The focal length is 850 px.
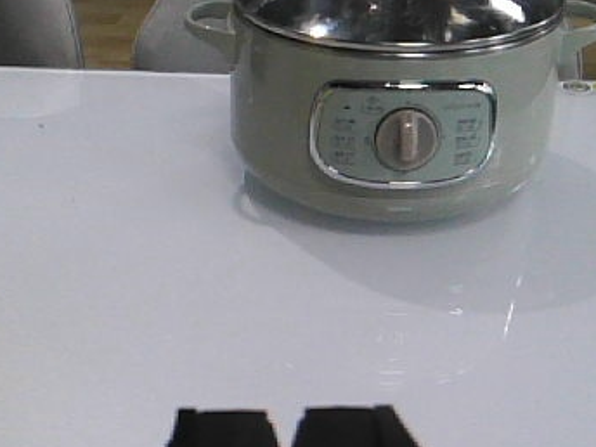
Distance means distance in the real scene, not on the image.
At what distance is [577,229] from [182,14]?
49.9 cm

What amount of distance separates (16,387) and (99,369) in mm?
46

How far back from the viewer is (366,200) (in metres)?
0.58

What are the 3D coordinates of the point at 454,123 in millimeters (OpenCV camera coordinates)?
(100, -63, 548)

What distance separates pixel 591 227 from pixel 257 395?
0.30m

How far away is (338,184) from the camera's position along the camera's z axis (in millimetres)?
577

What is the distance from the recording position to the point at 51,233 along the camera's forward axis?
0.61m

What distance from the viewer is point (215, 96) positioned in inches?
31.93

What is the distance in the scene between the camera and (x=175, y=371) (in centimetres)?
48.4

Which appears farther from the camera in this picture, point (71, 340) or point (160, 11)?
point (160, 11)

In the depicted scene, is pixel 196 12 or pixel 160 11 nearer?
pixel 196 12

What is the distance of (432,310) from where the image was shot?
21.07 inches

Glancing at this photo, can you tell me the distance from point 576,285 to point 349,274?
0.484 ft

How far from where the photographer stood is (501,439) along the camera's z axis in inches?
17.20

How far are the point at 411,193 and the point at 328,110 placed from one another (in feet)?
0.26

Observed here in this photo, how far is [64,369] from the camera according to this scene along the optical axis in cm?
48.5

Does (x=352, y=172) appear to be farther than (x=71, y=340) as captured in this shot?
Yes

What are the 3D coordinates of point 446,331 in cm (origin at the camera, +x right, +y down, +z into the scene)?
(8.9, 6.5, 51.6)

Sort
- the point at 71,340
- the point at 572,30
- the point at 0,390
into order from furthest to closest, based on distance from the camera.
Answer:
the point at 572,30 → the point at 71,340 → the point at 0,390

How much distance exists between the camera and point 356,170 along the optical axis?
564 mm

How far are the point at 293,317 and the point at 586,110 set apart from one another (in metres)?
0.41

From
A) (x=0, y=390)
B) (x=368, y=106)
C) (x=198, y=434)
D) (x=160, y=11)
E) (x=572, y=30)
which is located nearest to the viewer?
(x=198, y=434)

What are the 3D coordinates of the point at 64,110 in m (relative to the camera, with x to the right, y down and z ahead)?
(-0.214, -0.104, 0.784)
